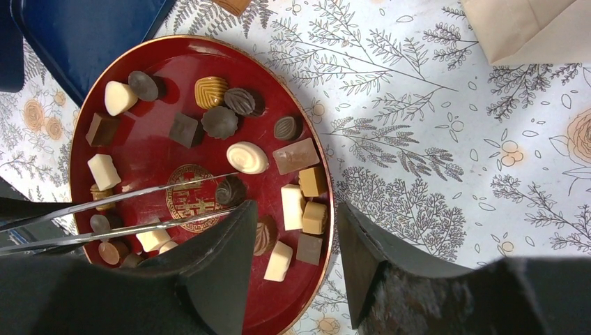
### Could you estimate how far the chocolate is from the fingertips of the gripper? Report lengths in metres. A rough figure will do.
0.12 m

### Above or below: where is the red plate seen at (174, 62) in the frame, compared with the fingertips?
above

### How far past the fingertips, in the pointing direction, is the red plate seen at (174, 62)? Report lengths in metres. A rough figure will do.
0.19 m

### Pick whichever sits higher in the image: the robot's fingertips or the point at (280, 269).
the robot's fingertips

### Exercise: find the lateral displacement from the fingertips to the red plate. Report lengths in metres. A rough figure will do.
0.12 m to the left

